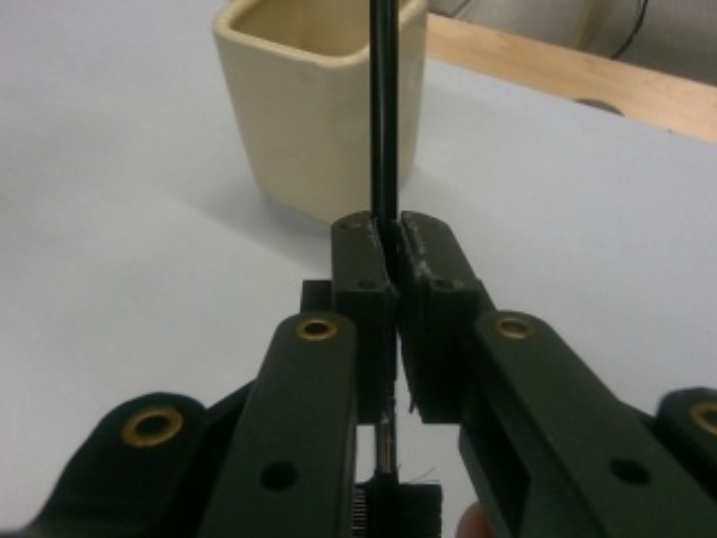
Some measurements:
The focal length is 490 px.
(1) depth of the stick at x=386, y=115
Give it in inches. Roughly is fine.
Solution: 4 inches
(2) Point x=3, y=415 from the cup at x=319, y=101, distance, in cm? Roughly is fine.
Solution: 21 centimetres
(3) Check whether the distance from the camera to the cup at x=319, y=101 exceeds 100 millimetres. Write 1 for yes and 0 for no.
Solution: 1
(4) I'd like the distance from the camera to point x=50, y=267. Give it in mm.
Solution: 274 millimetres
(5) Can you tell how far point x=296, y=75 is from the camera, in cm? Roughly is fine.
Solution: 20 centimetres
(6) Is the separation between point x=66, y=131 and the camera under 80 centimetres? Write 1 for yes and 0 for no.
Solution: 1
